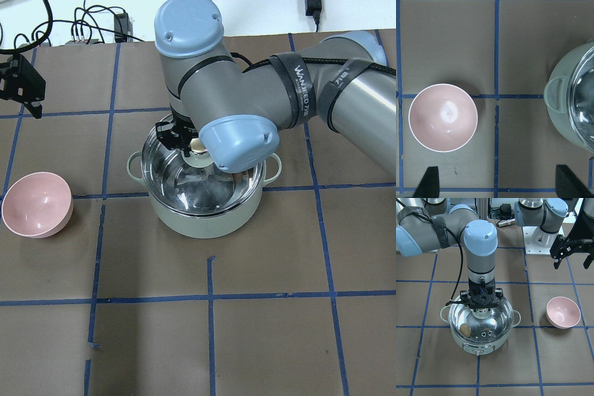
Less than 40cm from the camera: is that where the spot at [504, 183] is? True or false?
False.
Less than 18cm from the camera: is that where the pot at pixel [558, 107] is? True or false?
False.
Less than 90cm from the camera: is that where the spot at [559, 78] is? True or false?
True.
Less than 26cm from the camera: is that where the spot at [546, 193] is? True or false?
False.
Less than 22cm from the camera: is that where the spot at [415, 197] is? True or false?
True.
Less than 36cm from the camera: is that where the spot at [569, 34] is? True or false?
False.
